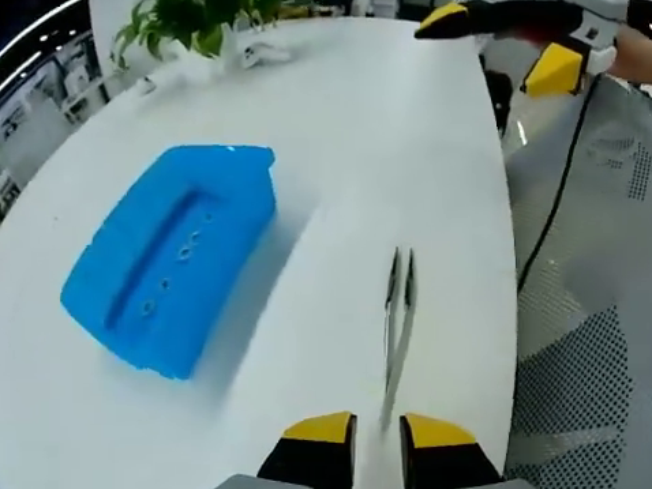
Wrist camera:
**Work out which of pixel (594,285) and pixel (298,437) is closer to the camera.**
Pixel (298,437).

**Is pixel (433,96) less than 27in out from the lens? True or false?**
True.

**How far off is the tweezers from whoever took this picture?**
About 6.5in.

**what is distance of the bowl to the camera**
Not found.

